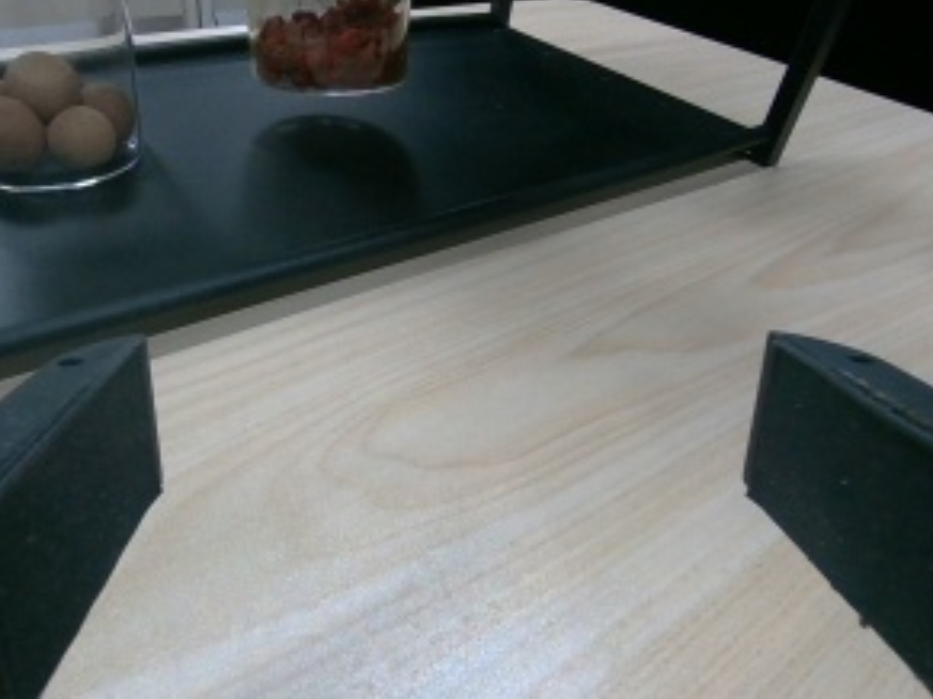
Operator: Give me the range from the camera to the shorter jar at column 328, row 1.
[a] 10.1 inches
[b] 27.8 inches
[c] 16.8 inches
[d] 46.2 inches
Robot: [a] 10.1 inches
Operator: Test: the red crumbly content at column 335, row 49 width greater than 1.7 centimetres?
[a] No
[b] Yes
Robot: [b] Yes
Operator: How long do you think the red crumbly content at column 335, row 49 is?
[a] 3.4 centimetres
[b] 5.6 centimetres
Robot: [b] 5.6 centimetres
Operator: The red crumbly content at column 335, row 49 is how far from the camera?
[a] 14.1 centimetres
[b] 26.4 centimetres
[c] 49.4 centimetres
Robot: [b] 26.4 centimetres
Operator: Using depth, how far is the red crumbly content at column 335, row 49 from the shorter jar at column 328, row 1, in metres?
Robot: 0.017 metres
